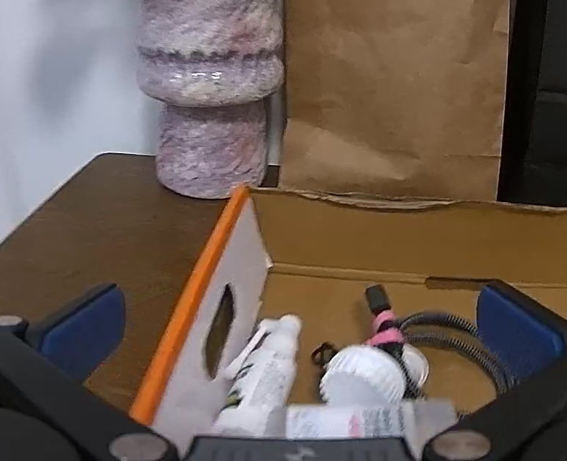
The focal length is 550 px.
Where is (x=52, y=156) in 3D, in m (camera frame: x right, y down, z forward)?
(-0.293, -0.086, 0.651)

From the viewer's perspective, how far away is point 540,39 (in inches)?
15.52

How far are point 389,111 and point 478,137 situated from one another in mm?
85

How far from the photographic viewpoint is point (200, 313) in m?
0.27

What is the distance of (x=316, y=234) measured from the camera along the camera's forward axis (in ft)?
1.27

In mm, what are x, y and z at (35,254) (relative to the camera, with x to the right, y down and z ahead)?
(-201, 25, 418)

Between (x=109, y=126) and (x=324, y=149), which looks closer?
(x=324, y=149)

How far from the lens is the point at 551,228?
0.36m

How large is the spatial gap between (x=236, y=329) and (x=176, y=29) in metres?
0.25

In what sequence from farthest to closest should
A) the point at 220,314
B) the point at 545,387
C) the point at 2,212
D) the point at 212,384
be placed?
the point at 2,212 > the point at 220,314 > the point at 212,384 > the point at 545,387

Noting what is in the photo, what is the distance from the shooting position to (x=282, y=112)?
54.8cm

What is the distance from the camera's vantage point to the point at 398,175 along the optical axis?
0.49 meters

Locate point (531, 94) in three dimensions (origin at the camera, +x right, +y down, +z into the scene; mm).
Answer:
(208, -109, 420)

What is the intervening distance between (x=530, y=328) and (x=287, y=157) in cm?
42.6

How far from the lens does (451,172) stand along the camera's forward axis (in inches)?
19.09

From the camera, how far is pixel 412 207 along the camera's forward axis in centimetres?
36.7

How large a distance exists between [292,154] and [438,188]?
141 millimetres

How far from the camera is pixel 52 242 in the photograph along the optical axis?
43.4 centimetres

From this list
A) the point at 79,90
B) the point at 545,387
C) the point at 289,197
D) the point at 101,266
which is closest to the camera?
the point at 545,387

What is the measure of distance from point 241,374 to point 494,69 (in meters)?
0.34

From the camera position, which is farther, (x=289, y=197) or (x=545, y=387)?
(x=289, y=197)

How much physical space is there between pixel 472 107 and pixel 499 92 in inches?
1.16

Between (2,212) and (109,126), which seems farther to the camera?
(2,212)
